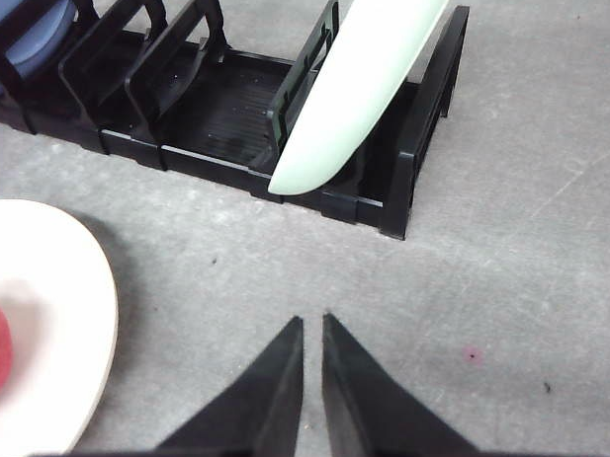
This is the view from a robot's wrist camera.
What's the camera depth reading for the point at (248, 420)? Give it in cm.
~7.5 cm
What depth does the camera see the point at (287, 304) at? Give it in cm.
~26.1 cm
From where the camera sits, does the point at (3, 42) lie nearer than the point at (218, 385)? (yes/no)
no
